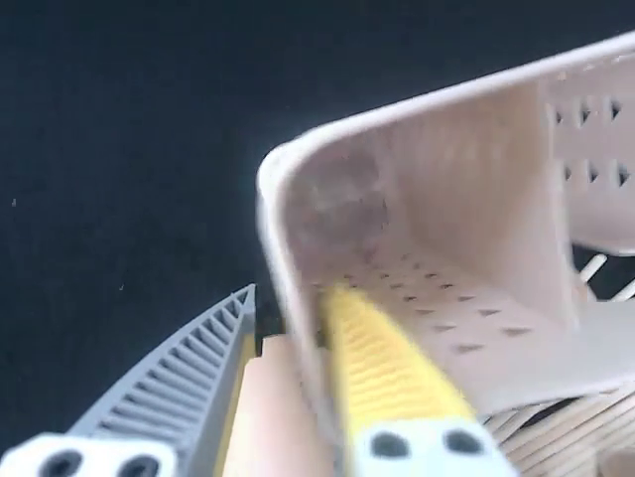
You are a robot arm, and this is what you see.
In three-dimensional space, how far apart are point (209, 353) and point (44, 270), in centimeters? 18.6
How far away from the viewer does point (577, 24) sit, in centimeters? 28.5
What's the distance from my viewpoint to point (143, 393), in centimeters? 8.8
